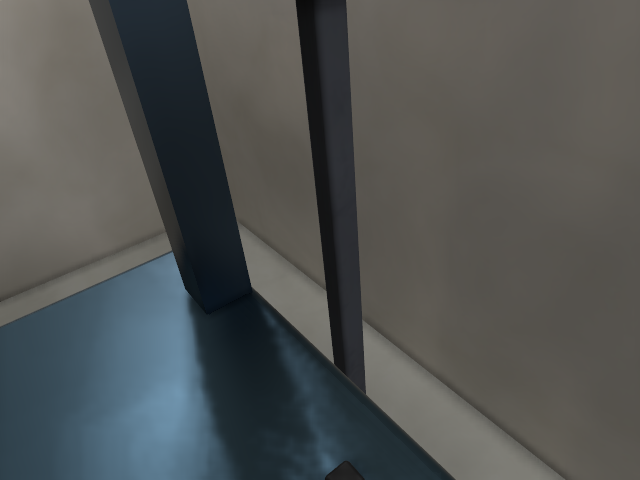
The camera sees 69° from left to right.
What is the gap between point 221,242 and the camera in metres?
0.363

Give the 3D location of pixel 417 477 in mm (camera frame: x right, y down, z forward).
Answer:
(55, 133, 259)

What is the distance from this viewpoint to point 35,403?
325mm

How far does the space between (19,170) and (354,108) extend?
1.262 m

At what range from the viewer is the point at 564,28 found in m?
0.669

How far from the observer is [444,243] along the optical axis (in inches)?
41.76

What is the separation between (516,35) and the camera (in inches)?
28.70

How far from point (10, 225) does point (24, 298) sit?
294mm

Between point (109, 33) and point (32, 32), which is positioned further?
point (32, 32)

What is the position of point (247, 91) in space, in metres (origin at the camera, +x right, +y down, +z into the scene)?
(-0.238, -0.488, 1.524)

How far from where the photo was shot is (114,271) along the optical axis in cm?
188.2

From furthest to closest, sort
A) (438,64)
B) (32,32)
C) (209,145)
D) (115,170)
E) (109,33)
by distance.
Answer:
(115,170)
(32,32)
(438,64)
(209,145)
(109,33)

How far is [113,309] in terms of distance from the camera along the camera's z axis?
1.313 ft

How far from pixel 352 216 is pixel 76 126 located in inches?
55.19

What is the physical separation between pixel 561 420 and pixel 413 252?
486 mm

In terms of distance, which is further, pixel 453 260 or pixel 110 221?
pixel 110 221

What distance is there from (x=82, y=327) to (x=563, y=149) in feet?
2.370

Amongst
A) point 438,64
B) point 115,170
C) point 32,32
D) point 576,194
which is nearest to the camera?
point 576,194

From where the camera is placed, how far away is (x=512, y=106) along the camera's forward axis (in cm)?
78.4

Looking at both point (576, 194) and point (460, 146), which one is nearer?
point (576, 194)

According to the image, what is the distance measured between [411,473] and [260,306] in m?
0.179

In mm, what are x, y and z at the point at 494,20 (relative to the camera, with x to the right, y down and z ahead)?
(281, -354, 748)

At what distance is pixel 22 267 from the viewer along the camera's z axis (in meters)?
1.782
